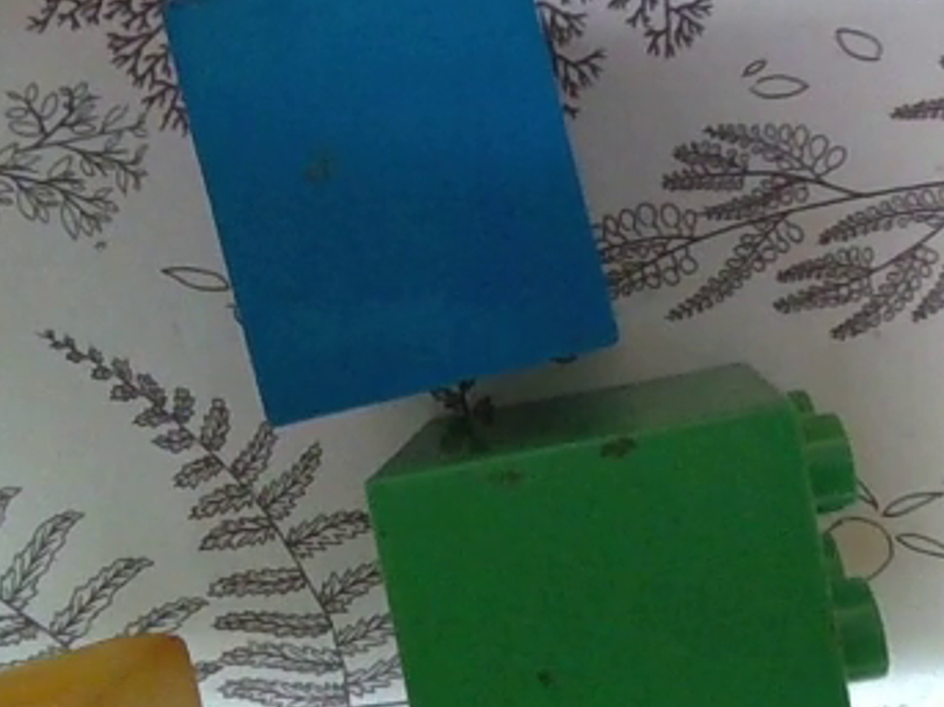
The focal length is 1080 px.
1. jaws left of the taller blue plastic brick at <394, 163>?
No.
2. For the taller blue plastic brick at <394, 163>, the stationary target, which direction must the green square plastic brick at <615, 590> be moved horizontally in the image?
left
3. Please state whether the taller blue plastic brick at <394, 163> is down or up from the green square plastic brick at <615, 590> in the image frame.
up
